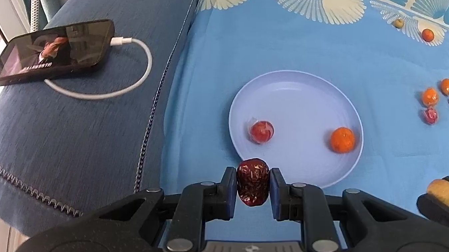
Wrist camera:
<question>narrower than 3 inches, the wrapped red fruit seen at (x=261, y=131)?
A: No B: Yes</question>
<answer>B</answer>
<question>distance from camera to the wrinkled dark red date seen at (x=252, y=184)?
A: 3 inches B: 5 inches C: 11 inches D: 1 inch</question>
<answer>B</answer>
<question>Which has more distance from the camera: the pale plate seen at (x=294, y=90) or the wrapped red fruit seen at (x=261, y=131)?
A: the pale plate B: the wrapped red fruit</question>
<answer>A</answer>
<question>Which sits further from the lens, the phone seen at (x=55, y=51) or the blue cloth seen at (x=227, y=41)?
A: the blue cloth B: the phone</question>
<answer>A</answer>
